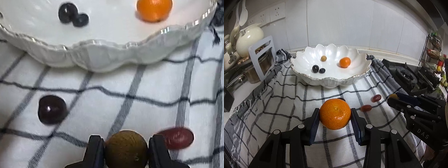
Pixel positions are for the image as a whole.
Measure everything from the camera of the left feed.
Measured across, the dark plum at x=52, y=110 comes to 0.027 metres.
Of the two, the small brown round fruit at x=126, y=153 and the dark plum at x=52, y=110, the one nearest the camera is the small brown round fruit.
